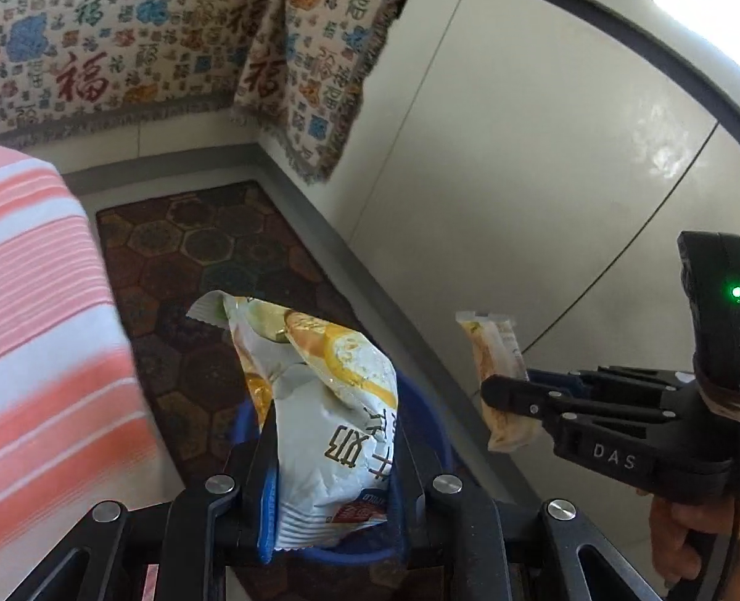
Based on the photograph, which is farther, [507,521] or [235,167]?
[235,167]

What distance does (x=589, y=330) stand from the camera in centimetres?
47.9

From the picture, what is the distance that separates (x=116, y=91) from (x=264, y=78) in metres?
0.341

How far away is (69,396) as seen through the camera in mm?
126

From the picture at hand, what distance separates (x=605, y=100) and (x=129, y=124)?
0.929m

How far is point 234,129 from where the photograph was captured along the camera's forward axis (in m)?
0.907

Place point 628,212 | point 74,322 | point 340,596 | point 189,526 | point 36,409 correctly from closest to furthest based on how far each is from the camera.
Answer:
1. point 189,526
2. point 36,409
3. point 74,322
4. point 628,212
5. point 340,596

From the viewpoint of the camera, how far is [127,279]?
2.218ft

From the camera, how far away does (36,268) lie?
6.05 inches

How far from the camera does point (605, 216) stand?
1.388ft

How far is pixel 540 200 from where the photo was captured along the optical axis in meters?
0.490

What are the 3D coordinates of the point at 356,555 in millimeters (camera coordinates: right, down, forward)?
(-7, 245, 306)

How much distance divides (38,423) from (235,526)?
0.124m

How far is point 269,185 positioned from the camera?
1.038 m

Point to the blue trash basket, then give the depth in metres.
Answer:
[245,421], 0.356 metres

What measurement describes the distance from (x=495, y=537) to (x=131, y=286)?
2.629ft

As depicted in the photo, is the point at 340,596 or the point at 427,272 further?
the point at 427,272

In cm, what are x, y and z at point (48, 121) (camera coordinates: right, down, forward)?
(-66.3, -39.5, 51.8)
